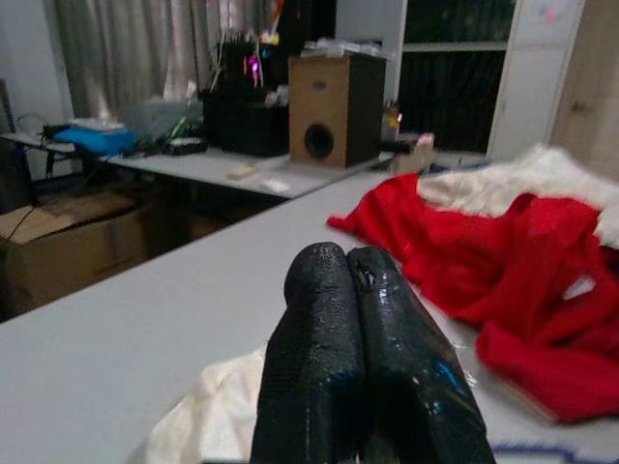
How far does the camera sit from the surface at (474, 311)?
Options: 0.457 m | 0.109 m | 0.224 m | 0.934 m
0.457 m
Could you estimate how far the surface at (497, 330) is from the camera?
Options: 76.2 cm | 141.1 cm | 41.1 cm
41.1 cm
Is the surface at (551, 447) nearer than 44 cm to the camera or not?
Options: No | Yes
Yes
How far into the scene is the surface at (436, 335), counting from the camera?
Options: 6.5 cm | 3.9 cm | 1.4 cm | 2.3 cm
6.5 cm
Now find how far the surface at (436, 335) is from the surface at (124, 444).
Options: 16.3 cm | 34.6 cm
34.6 cm
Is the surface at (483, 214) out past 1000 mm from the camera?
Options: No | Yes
No
